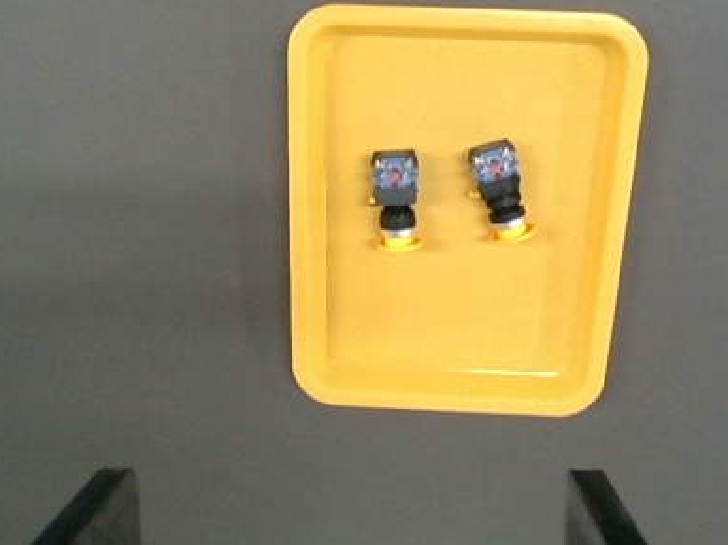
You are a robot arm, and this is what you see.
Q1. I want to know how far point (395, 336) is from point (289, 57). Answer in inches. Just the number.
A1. 10.1

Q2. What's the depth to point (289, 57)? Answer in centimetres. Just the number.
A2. 53.7

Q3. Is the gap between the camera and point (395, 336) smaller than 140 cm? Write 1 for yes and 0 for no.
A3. 1

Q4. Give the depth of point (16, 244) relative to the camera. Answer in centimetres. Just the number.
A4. 64.7

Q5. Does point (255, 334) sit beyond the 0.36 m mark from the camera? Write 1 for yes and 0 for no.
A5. 1

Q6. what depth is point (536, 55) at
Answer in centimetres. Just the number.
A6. 55.3

